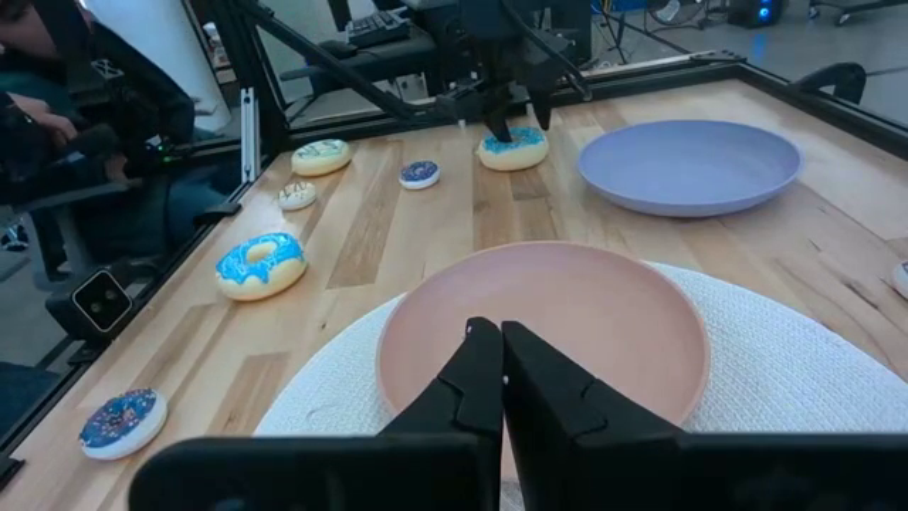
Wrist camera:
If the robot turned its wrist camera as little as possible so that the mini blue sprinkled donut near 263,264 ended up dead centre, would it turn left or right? Left
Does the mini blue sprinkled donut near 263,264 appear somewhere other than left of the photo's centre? No
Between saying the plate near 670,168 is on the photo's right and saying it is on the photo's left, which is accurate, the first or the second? The first
